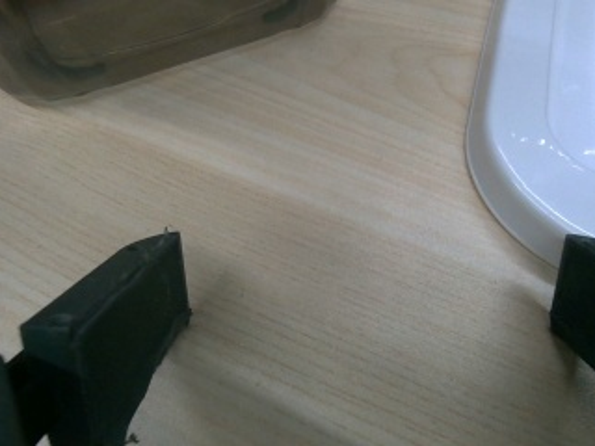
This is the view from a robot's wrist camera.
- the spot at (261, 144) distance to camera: 12.5 cm
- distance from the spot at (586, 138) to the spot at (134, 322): 12.0 cm
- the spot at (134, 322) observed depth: 6.9 cm
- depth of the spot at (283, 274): 10.5 cm
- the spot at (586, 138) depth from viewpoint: 10.5 cm
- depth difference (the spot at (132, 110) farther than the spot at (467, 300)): 3.8 cm
